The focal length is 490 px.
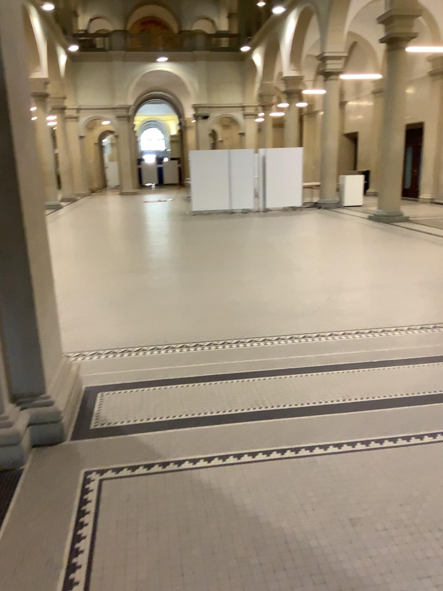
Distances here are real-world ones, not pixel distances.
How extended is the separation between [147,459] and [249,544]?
0.81 m

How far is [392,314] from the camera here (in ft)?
15.5

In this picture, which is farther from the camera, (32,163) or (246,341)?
(246,341)

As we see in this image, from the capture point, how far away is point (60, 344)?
387 cm

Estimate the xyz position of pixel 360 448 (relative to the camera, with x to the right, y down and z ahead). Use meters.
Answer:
(0.77, 0.87, 2.69)

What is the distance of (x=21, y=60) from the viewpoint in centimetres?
267

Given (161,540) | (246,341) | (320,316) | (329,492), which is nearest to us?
(161,540)

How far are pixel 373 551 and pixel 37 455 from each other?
181 cm

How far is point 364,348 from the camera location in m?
4.07

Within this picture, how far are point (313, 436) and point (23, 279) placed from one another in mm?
1866

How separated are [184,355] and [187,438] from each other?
1268 mm

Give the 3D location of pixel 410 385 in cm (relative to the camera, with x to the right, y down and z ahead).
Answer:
(131, 67, 337)

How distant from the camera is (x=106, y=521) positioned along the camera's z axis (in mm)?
2170

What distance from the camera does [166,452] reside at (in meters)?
2.69

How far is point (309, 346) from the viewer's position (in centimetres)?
419

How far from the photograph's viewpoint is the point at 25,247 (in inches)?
106

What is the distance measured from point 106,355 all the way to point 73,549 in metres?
2.13

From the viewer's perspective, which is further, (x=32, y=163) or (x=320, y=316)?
(x=320, y=316)

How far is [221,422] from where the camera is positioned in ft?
9.78

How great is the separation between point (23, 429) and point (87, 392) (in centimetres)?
81

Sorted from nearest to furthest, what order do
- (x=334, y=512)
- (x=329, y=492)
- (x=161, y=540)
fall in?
(x=161, y=540) < (x=334, y=512) < (x=329, y=492)

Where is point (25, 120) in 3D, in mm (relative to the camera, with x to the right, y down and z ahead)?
(-1065, -921, 2664)

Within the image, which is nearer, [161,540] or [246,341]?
[161,540]
